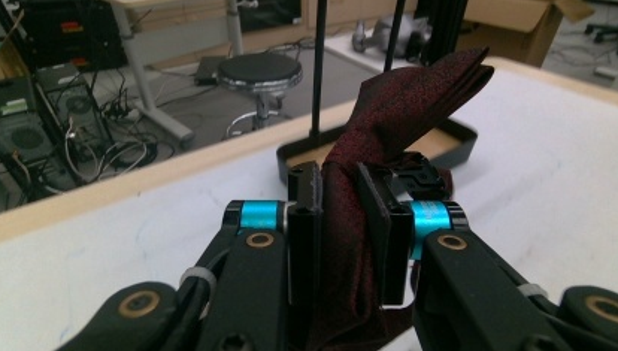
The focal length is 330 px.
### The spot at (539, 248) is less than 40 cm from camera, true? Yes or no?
Yes

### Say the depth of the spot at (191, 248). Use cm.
25.8 cm

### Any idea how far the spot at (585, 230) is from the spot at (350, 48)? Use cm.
254.7 cm

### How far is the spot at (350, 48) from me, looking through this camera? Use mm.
2586 mm

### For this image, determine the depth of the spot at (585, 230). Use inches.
10.8 in

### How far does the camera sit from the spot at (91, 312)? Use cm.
21.6 cm

